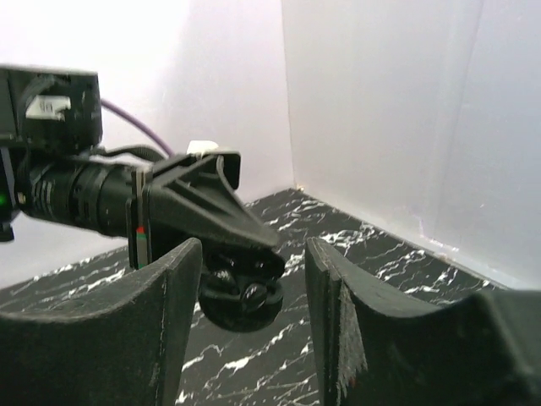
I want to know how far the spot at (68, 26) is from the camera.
Roughly 535 mm from the viewpoint.

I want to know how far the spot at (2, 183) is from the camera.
Roughly 225 mm from the viewpoint.

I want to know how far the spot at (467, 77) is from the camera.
Roughly 458 mm from the viewpoint.

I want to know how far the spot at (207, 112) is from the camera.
Roughly 704 mm from the viewpoint.

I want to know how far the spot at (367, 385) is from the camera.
Roughly 69 mm from the viewpoint.

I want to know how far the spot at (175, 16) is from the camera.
Roughly 614 mm from the viewpoint.

